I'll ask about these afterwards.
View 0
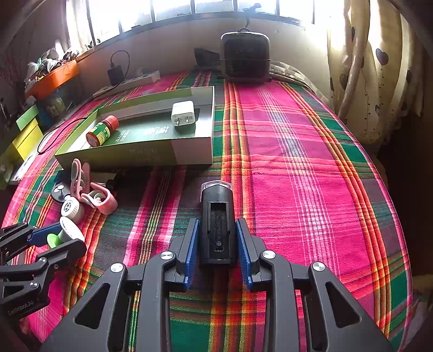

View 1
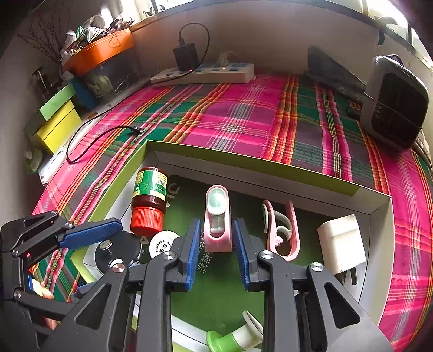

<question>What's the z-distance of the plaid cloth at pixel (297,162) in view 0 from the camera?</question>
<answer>16.8 cm</answer>
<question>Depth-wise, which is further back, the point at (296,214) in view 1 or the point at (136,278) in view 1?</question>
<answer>The point at (296,214) in view 1</answer>
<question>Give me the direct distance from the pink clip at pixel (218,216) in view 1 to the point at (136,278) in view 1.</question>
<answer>6.9 cm</answer>
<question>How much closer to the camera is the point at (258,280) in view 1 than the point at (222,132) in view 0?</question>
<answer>14.4 cm</answer>
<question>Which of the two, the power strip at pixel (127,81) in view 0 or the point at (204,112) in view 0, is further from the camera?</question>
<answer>The power strip at pixel (127,81) in view 0</answer>
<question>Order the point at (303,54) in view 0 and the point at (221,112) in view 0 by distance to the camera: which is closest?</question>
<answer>The point at (221,112) in view 0</answer>
